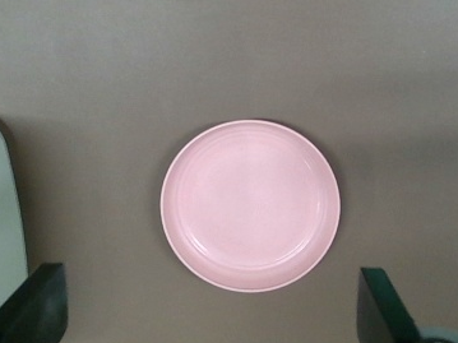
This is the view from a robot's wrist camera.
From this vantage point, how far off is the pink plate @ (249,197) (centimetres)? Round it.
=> 57 centimetres
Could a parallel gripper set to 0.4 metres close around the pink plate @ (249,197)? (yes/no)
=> Yes
